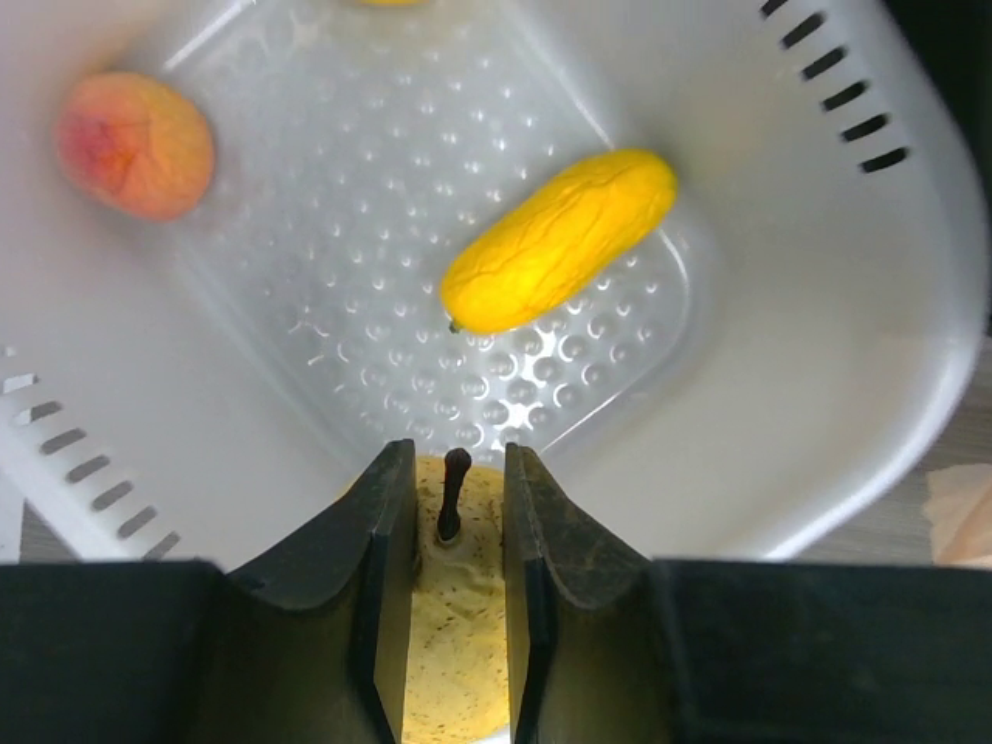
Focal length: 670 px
How long is the long yellow fruit located at (558, 237) in reality?
A) 12 centimeters
B) 24 centimeters
A) 12 centimeters
Give me the depth of the long yellow fruit located at (558, 237).
A) 16 centimeters
B) 8 centimeters
C) 30 centimeters
C) 30 centimeters
Could you estimate how far the white tub is from the camera?
A) 11 centimeters
B) 25 centimeters
B) 25 centimeters
What's the long yellow fruit located at (558, 237)'s width?
A) 2 centimeters
B) 5 centimeters
B) 5 centimeters
In this picture, how far from the camera is the round yellow fruit located at (456, 675)?
A) 9 centimeters
B) 24 centimeters
C) 5 centimeters
D) 15 centimeters
D) 15 centimeters
